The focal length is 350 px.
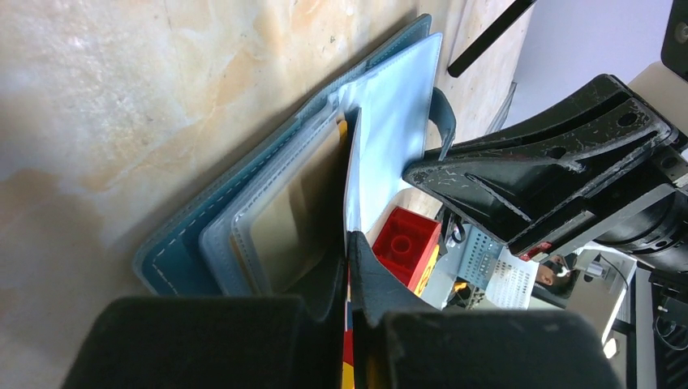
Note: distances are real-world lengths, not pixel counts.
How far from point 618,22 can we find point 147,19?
0.72m

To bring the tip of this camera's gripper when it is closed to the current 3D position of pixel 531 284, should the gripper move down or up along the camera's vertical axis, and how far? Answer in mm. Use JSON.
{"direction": "down", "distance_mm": 192}

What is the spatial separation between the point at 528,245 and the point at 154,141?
206 millimetres

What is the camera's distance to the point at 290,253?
11.7 centimetres

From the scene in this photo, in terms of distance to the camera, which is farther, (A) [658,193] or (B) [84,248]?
(A) [658,193]

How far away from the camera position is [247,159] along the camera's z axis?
97 mm

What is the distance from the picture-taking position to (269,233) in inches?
4.00

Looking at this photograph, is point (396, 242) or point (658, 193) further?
point (396, 242)

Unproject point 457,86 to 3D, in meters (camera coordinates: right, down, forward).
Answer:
(0.088, -0.089, 0.287)

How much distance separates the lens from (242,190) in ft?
0.30

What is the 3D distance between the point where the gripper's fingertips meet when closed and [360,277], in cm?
5.5

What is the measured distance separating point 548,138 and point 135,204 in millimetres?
203

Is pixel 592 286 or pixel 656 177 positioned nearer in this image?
pixel 656 177

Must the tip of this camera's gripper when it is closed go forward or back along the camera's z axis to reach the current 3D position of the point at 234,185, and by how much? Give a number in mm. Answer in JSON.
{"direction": "back", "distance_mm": 58}

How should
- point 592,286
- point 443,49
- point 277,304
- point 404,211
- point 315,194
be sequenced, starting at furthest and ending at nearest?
1. point 592,286
2. point 404,211
3. point 443,49
4. point 315,194
5. point 277,304

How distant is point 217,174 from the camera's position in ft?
0.30

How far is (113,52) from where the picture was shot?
61mm

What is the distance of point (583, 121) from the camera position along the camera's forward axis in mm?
190

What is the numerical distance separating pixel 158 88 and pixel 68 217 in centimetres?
2.9

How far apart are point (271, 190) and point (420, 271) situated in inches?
6.74

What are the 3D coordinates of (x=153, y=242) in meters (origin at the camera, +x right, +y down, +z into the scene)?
(-0.044, 0.011, 0.078)

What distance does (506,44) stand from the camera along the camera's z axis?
442 millimetres

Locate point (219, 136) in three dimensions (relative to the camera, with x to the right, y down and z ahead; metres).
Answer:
(-0.033, -0.015, 0.088)

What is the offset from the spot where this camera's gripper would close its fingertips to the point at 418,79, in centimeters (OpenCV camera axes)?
(3.4, -7.6, 2.4)

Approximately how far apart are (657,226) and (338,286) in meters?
0.22

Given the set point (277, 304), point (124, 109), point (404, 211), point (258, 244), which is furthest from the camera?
point (404, 211)

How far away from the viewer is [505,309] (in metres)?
0.03
